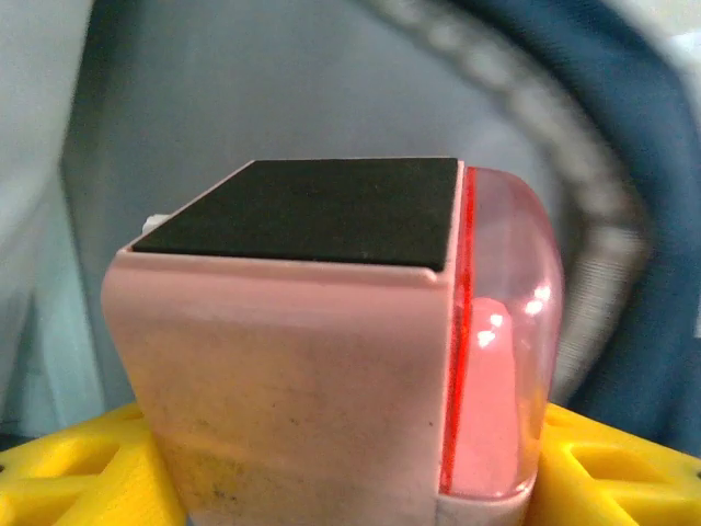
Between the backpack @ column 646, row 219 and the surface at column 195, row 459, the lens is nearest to the surface at column 195, row 459.
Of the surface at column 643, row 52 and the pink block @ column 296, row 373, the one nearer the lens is the pink block @ column 296, row 373.
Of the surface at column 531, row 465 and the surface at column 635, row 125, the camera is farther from the surface at column 635, row 125.
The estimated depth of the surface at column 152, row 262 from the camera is 0.06 m.
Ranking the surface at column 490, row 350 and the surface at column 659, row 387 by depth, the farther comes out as the surface at column 659, row 387.
